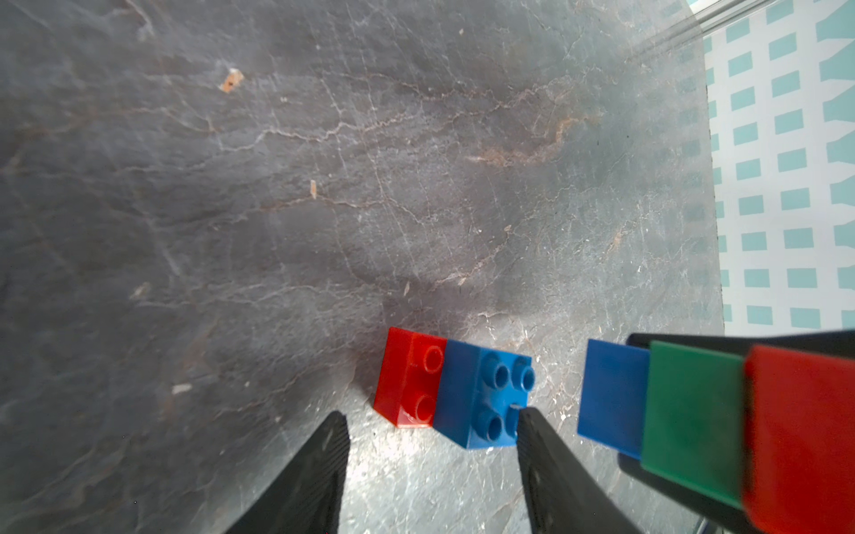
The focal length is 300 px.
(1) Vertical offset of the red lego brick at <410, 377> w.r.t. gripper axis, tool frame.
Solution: 0.2 cm up
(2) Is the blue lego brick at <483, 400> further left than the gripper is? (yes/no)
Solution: No
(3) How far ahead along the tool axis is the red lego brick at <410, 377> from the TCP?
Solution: 1.8 cm
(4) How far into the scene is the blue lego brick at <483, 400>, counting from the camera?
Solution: 10.5 cm
